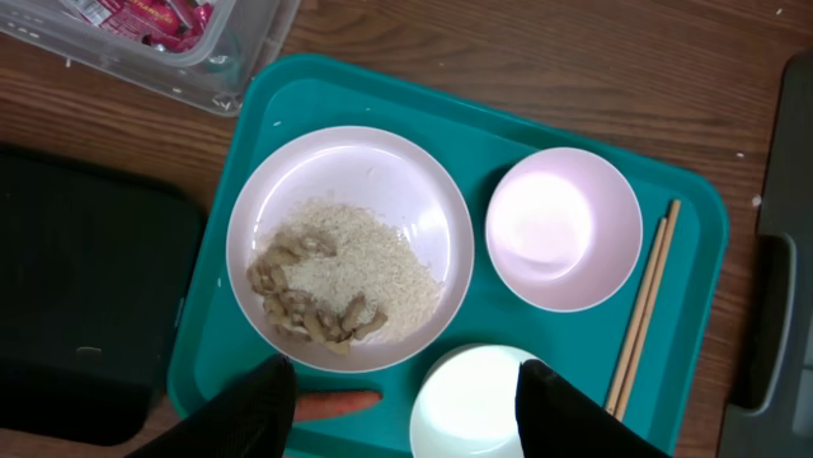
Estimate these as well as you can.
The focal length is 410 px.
Q1. Determine the vertical component, in the gripper camera image, of the carrot's offset from the gripper's pointing line.
[a] down 7.3 inches
[b] up 7.3 inches
A1. a

Q2. How far must you still advance to be level with the carrot?
[a] 3.8 inches
[b] 5.9 inches
A2. b

Q3. Please find the distance between the white bowl at (357, 166) and the gripper's fingertips.
[a] 19.6 inches
[b] 9.8 inches
A3. b

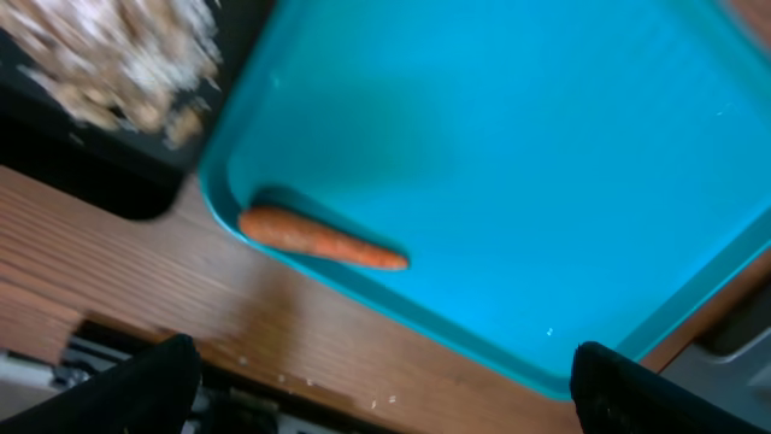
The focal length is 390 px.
Q4. How far must you still advance to be level with the carrot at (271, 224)?
[a] 12.9 inches
[b] 1.6 inches
[c] 3.1 inches
[d] 6.4 inches
A4. d

Q5. Please find the distance between the black tray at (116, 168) and the gripper's fingertips.
[a] 10.1 inches
[b] 15.4 inches
[c] 6.6 inches
A5. a

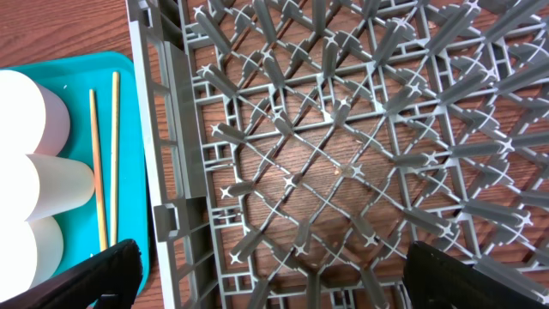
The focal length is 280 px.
Q6. How far must you still advance to be level with the small white cup at (46, 183)?
[a] 6.3 inches
[b] 3.0 inches
A6. a

Q7. Please find the distance between the grey dish rack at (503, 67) and the gripper's fingertips.
[a] 12.0 inches
[b] 32.2 inches
[c] 19.7 inches
[d] 7.3 inches
A7. a

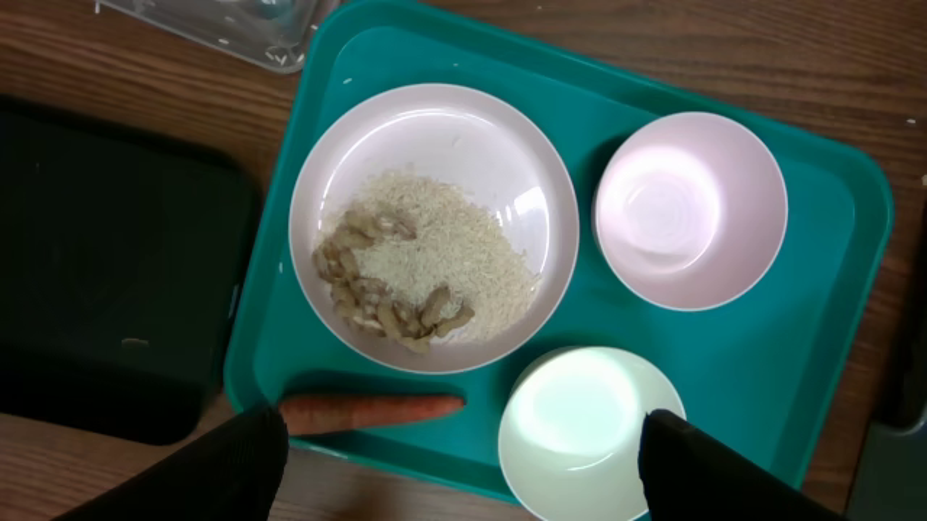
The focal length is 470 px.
Q8. How far must you still advance to be level with the teal tray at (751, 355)?
[a] 19.5 inches
[b] 8.1 inches
[c] 12.5 inches
A8. b

Q9. Please find the distance between the carrot and the gripper's fingertips.
[a] 16.7 inches
[b] 9.2 inches
A9. b

